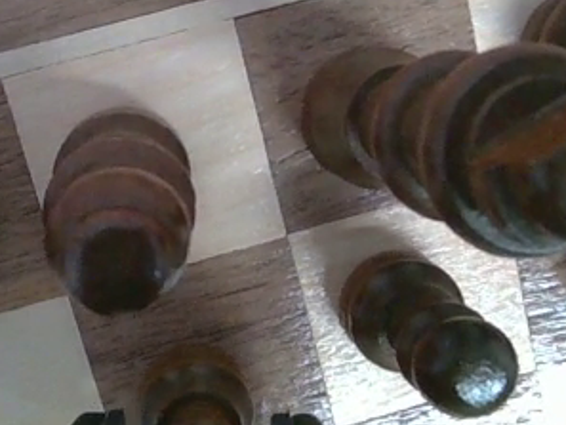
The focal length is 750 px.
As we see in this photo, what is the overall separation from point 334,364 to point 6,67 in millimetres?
60

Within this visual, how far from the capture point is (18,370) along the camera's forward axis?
0.322ft

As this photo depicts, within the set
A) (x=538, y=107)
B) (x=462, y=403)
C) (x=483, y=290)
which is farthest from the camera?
(x=483, y=290)

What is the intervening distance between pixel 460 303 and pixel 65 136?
2.06 inches

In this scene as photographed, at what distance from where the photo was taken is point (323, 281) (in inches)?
4.10

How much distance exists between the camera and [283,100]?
98 millimetres

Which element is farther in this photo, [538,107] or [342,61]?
[342,61]

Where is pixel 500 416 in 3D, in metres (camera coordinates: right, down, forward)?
(0.031, 0.030, 0.113)

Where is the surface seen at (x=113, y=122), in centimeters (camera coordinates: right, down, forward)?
(-2.0, -1.1, 8.6)

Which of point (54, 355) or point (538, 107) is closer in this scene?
point (538, 107)

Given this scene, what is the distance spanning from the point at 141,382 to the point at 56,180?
1.64 inches

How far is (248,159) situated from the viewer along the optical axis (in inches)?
3.89

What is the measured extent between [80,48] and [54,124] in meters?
0.01

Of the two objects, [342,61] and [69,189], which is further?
[342,61]

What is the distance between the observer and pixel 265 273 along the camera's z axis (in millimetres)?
102

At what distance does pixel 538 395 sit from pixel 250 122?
59mm

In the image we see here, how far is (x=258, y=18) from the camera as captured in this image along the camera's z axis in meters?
0.10

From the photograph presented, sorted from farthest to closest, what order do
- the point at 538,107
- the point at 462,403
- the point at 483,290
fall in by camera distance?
the point at 483,290, the point at 462,403, the point at 538,107

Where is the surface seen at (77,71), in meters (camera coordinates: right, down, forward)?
(-0.026, -0.018, 0.092)

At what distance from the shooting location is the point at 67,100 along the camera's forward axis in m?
0.09

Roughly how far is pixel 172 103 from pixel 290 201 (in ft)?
0.07

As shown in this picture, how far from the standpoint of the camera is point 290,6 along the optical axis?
0.10m

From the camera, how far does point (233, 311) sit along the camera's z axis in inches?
4.03
